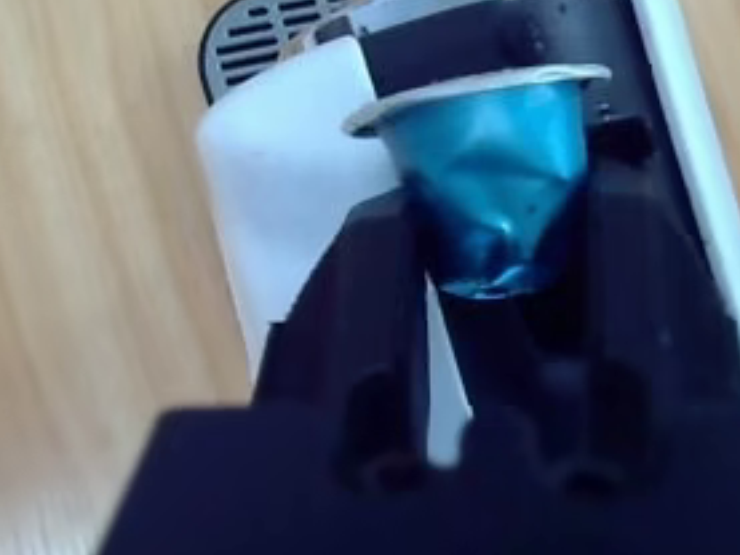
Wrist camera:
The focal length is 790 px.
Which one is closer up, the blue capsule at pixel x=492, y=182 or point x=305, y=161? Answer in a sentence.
Of the two, the blue capsule at pixel x=492, y=182 and point x=305, y=161, the one nearest the camera is the blue capsule at pixel x=492, y=182.
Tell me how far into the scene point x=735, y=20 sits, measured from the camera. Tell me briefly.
The z-distance from the camera to point x=735, y=20 is 369 mm.
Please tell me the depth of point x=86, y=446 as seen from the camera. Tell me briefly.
The camera is separated from point x=86, y=446 by 322 mm.
